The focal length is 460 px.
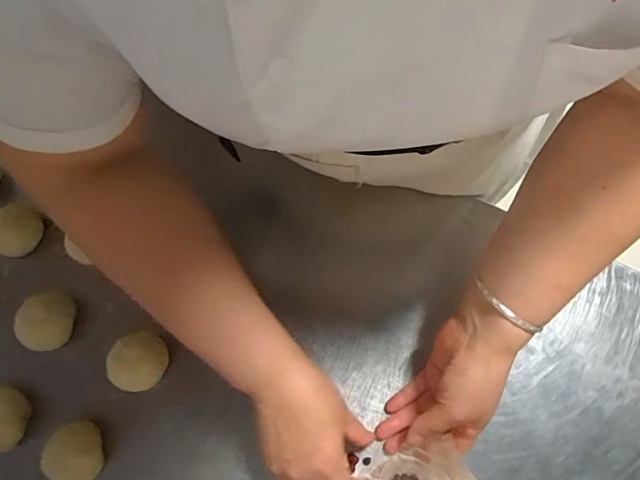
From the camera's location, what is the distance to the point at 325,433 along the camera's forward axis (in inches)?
14.36

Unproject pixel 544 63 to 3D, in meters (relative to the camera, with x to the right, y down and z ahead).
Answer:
(0.104, -0.082, 0.210)

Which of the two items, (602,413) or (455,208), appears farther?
(455,208)

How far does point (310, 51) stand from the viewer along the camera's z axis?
21.7 cm

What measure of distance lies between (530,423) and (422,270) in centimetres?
19.8

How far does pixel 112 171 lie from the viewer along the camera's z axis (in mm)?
334

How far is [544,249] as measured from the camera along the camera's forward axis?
0.331 meters

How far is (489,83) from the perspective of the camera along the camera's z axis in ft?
0.730

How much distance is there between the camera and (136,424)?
463 millimetres

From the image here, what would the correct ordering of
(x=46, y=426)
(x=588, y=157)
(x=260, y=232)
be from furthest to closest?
(x=260, y=232) → (x=46, y=426) → (x=588, y=157)

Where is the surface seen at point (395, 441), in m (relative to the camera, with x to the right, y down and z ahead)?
(0.071, 0.189, 0.432)

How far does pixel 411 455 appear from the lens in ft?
1.427

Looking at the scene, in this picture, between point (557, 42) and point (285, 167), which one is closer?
point (557, 42)

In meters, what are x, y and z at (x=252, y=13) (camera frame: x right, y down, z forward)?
(-0.028, -0.095, 0.196)

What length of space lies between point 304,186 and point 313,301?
0.172 m

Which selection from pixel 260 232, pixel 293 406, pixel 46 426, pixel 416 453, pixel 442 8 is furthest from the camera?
pixel 260 232

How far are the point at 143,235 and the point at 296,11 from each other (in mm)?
210

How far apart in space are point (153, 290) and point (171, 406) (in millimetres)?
174

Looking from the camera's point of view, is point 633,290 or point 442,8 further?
point 633,290

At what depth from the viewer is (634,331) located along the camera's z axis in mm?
469

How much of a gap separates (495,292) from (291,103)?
0.219m

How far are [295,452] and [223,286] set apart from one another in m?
0.142

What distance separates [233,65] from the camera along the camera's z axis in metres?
0.220
